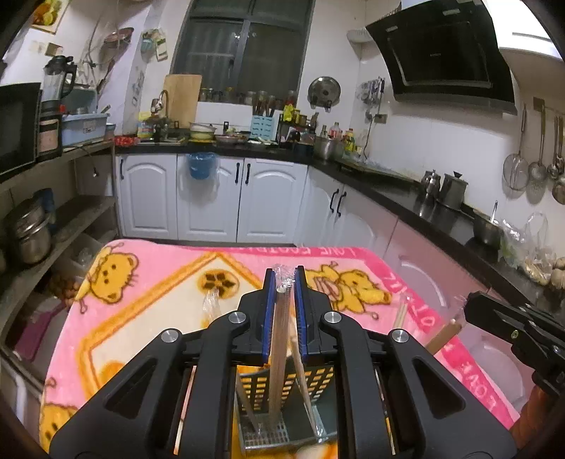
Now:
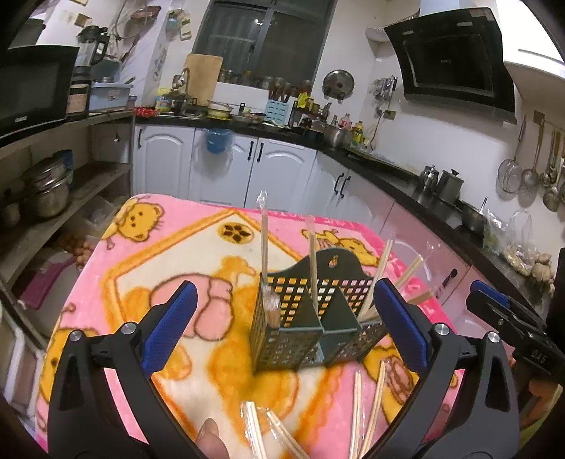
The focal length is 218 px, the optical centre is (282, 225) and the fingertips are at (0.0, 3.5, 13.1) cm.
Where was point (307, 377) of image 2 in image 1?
[307, 457]
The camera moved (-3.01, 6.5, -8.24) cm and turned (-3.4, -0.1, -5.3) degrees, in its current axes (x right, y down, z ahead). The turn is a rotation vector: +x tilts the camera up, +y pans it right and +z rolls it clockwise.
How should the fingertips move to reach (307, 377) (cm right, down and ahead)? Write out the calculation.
Same point in image 1: (307, 457)
Lens distortion: too large to triangulate
Depth by eye ≈ 24.6 cm
Right of the camera ≈ 3.5 cm
Down from the camera ≈ 21.0 cm
From the fingertips = (right, down, depth) − fingertips = (3.5, 21.0, 24.6) − (0.0, 3.5, 13.1) = (3.5, 17.5, 11.5) cm
Would the fingertips close on that exact spot? no
